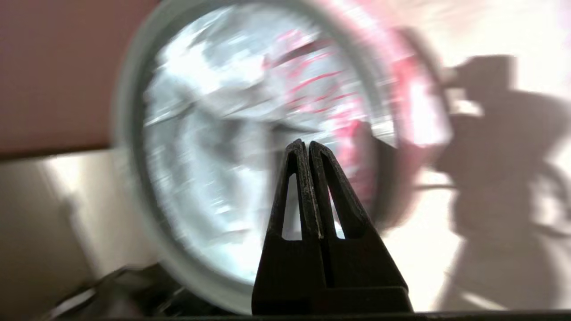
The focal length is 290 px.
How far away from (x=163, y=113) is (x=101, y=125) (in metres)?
0.499

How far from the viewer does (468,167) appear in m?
0.375

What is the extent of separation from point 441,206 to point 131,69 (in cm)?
40.7

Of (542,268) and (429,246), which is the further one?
(429,246)

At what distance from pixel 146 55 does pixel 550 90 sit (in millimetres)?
415

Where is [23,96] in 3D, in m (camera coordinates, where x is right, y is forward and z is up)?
(-0.468, 0.505, 0.111)

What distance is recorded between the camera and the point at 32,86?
0.508 metres

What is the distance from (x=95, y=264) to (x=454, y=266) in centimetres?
116.5

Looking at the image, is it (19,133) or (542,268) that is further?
(19,133)

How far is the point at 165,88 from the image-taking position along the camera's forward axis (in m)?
0.247

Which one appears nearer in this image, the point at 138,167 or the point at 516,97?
the point at 138,167

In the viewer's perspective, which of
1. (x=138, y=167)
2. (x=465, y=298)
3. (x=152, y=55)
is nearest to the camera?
(x=152, y=55)

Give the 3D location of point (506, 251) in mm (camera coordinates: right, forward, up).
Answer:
(277, 366, -118)

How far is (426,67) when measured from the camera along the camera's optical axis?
385 millimetres

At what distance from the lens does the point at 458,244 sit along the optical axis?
1.307 ft

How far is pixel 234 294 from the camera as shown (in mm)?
234

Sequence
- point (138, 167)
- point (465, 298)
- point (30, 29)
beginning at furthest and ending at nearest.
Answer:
point (30, 29)
point (465, 298)
point (138, 167)

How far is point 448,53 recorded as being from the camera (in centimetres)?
36.8

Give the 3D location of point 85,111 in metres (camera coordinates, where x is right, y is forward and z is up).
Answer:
(-0.426, 0.601, 0.100)

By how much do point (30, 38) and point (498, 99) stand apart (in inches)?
27.61

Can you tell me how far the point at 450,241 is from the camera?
403 mm

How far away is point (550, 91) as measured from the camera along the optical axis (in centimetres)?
31.9

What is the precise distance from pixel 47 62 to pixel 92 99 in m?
0.104
